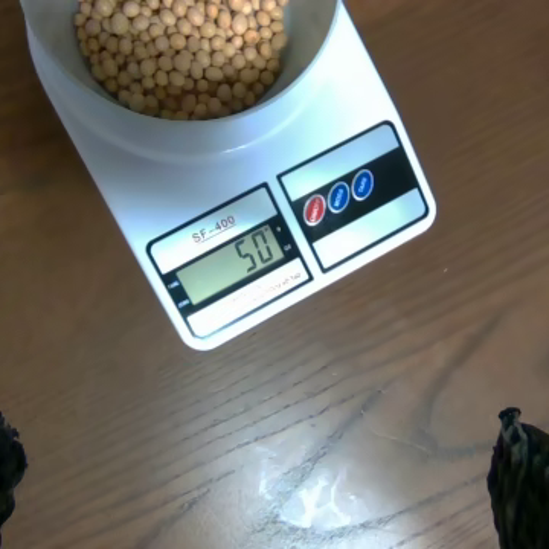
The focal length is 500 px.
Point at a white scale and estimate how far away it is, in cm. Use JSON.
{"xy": [264, 199], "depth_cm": 24.6}
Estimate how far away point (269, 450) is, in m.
0.268
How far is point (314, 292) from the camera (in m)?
0.272
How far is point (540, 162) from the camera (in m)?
0.291
